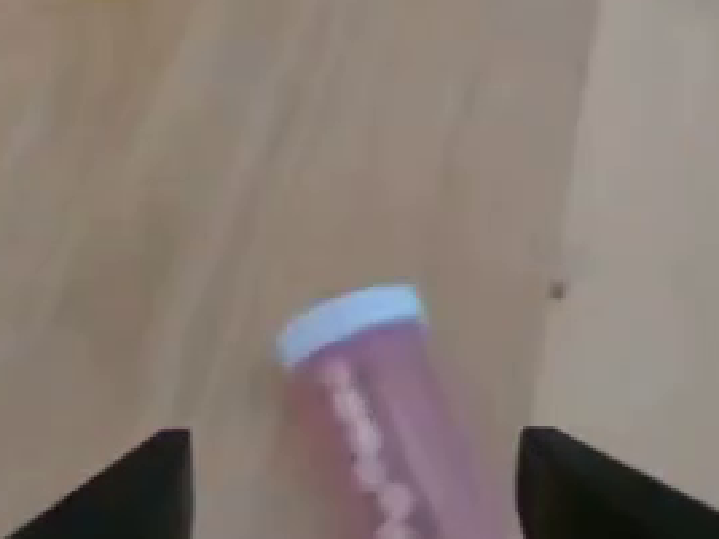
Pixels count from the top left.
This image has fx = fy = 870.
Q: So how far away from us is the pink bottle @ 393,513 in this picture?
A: 0.154m.
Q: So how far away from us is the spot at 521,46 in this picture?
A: 0.216m.
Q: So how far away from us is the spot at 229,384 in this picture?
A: 0.160m.
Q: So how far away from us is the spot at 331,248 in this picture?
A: 0.179m.
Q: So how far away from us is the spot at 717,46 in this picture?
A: 0.233m.
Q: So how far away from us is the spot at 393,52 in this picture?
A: 0.206m.
